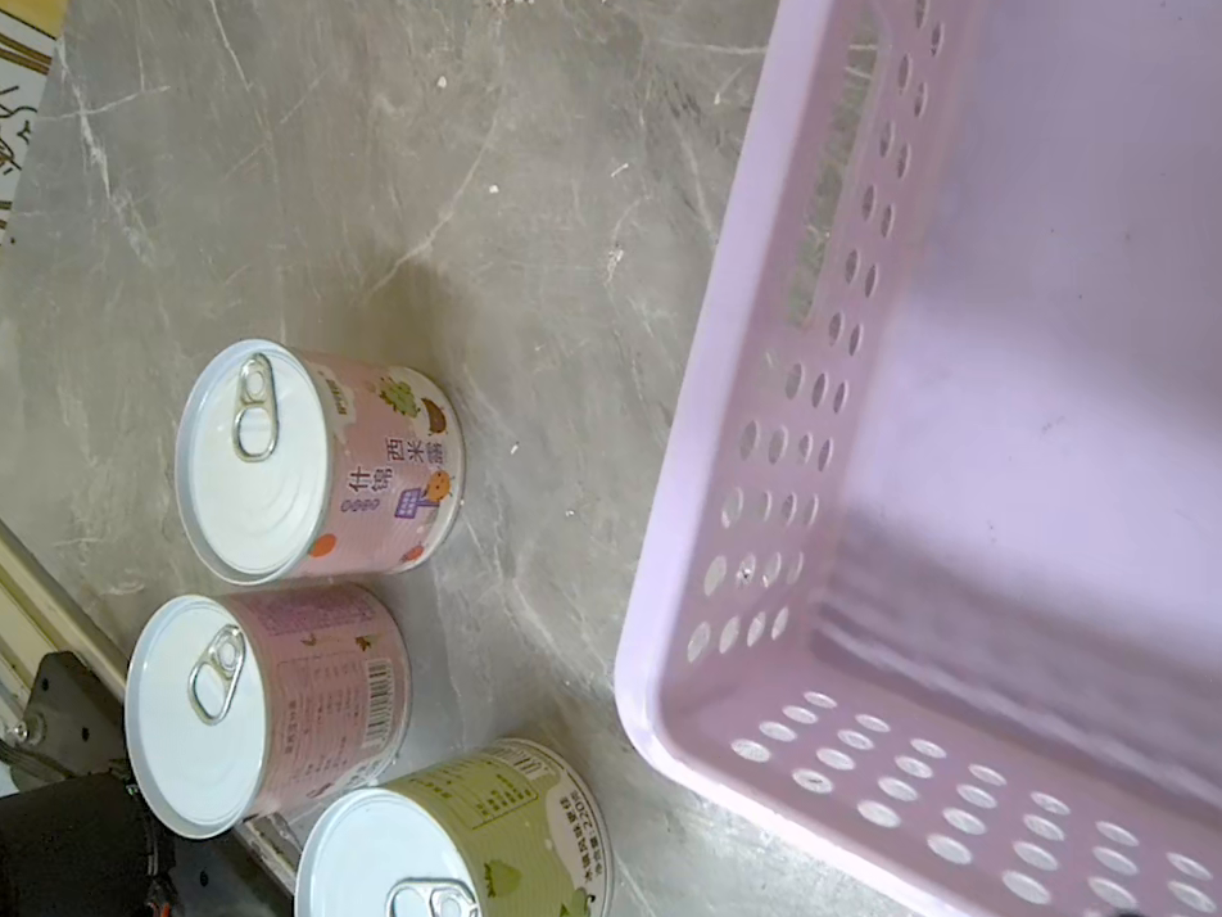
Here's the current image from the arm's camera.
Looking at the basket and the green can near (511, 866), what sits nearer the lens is the basket.
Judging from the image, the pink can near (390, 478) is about 10 centimetres long.
